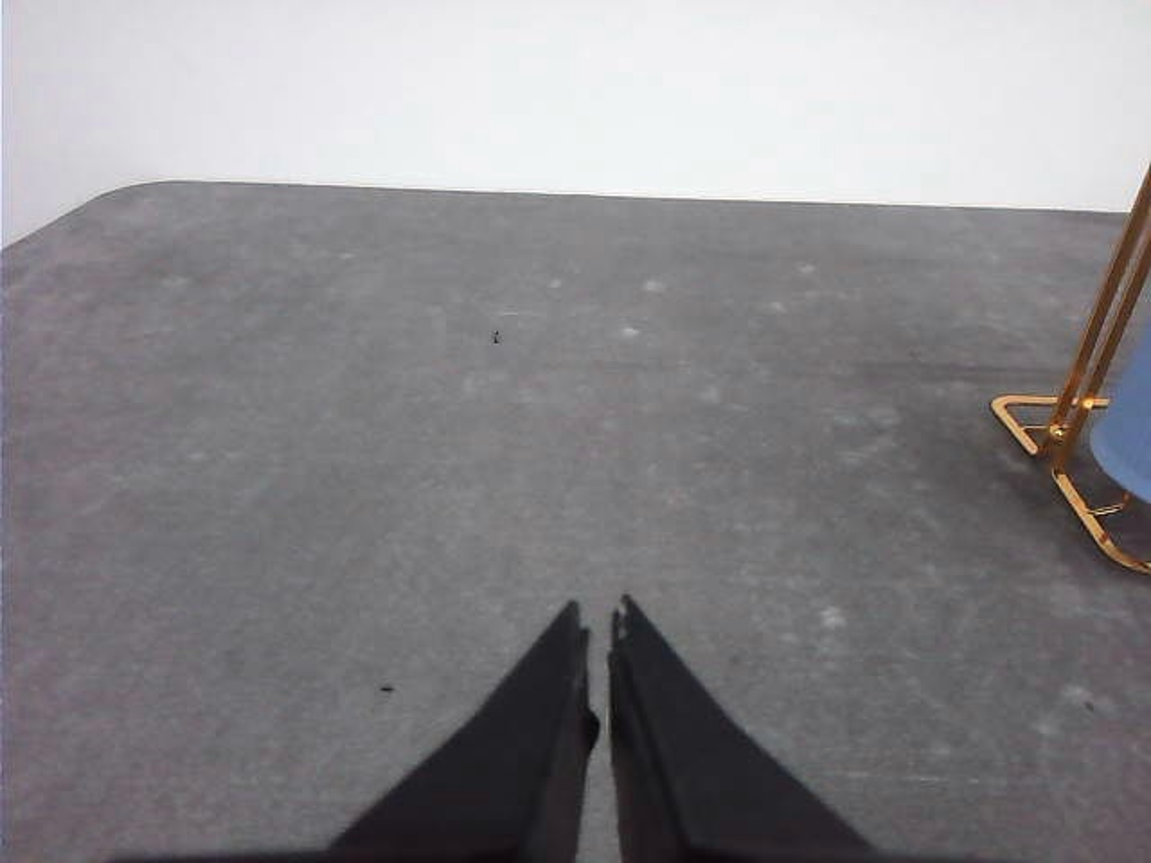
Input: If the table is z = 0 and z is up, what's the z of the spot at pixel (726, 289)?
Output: Its height is 0.0 inches.
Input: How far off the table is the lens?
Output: The camera is at 8.2 inches.
